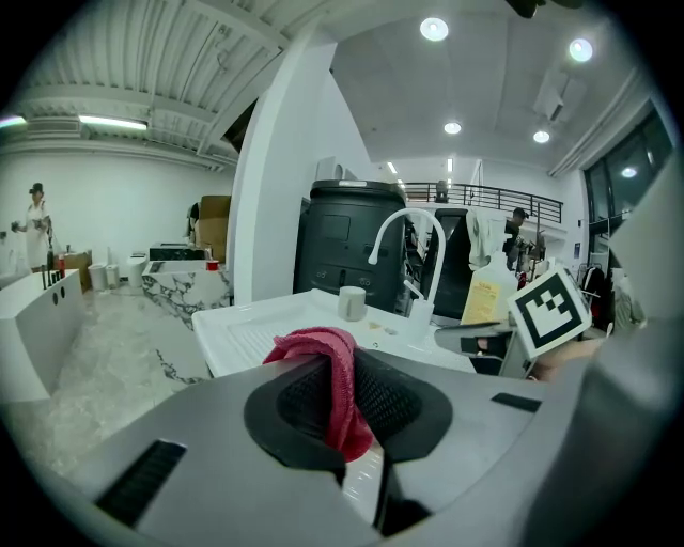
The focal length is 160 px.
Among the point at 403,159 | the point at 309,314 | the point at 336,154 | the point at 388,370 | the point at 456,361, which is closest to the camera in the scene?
the point at 388,370

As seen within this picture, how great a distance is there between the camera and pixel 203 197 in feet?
3.774

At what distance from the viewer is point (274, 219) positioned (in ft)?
2.275

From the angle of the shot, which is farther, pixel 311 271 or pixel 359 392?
pixel 311 271

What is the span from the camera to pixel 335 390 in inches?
3.55

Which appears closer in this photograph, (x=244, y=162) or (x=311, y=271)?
(x=311, y=271)

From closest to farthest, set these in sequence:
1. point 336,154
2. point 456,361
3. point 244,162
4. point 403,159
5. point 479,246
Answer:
point 456,361, point 479,246, point 244,162, point 336,154, point 403,159

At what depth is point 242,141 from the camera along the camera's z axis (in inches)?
83.73

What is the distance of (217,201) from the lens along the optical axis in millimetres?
1301

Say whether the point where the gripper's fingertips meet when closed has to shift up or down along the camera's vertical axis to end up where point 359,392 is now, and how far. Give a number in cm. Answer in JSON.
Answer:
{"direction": "down", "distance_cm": 2.4}

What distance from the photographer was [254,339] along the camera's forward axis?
14.09 inches

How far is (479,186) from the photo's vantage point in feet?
12.635

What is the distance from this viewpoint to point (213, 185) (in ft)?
9.594

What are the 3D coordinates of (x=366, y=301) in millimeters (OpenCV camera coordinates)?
(111, 153, 833)

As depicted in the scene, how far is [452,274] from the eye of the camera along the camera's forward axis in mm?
852

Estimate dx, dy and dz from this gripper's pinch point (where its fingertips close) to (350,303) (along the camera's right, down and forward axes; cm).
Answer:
(0.8, 4.3, 38.1)

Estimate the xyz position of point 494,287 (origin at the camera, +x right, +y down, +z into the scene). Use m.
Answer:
(0.324, 0.033, 0.276)

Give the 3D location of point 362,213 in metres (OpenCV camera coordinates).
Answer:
(0.090, -0.300, 0.780)

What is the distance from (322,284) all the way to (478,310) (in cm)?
71.1

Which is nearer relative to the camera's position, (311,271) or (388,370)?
(388,370)

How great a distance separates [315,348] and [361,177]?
351.4 cm

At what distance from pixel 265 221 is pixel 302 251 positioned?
29.8 cm

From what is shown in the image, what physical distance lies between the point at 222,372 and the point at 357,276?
68.6 cm

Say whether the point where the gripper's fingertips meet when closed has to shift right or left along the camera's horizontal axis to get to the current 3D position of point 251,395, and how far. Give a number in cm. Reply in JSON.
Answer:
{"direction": "left", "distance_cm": 4.4}

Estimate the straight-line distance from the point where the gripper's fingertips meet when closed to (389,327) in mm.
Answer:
419

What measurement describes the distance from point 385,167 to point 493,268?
19.347 feet

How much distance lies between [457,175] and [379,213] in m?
5.810
